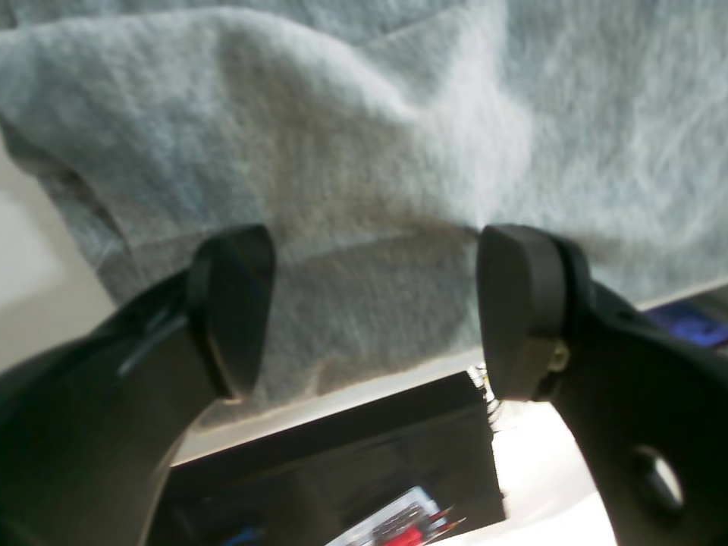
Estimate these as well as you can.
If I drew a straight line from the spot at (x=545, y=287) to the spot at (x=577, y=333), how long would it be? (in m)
0.011 m
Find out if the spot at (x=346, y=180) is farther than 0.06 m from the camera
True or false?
true
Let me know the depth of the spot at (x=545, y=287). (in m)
0.075 m
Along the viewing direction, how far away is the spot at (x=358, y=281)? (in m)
0.109 m
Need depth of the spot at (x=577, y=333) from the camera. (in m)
0.076 m
